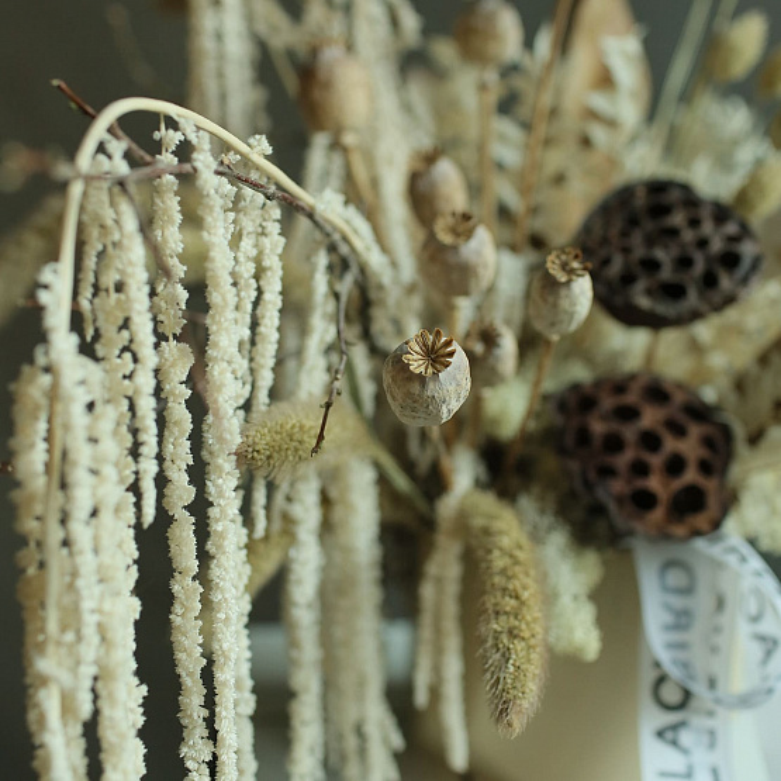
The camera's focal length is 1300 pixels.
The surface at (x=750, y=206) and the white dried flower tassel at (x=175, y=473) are 30.5 centimeters apart.
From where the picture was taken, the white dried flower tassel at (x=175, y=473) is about 40.1 centimeters away.
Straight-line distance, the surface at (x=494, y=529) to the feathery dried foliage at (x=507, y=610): 5.5 centimeters.
